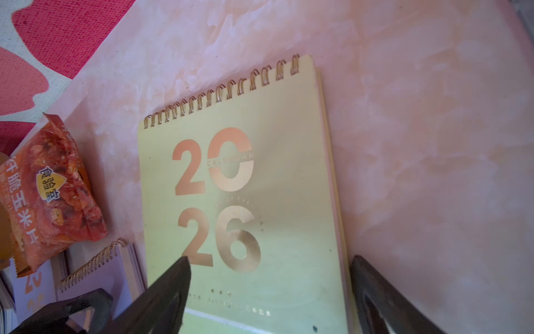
Gripper pointing at the pale peach calendar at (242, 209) with under 2 inches of offset from its axis?
A) No
B) Yes
B
How far in front of the tool tip does the orange snack packet at (47, 199) sit along the tool axis, ignoring sideways offset?
A) 5.4 inches
B) 3.1 inches
C) 1.7 inches
B
From the jaws, how far left or right is the orange snack packet at (47, 199)?
A) right by 8.2 inches
B) left by 8.2 inches
B
gripper pushed 3 inches where it points... still short of the pale peach calendar?
A) Yes
B) No
B
